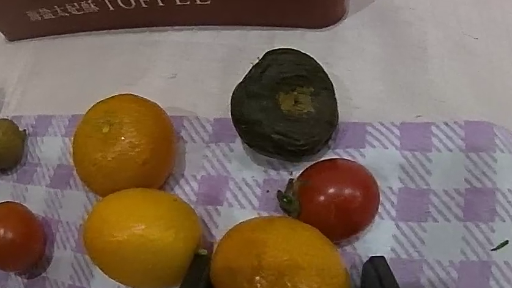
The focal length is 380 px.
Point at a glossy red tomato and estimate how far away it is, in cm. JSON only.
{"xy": [337, 197], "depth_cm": 11.5}
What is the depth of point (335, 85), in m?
0.154
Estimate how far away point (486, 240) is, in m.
0.123
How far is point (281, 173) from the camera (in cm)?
14.2
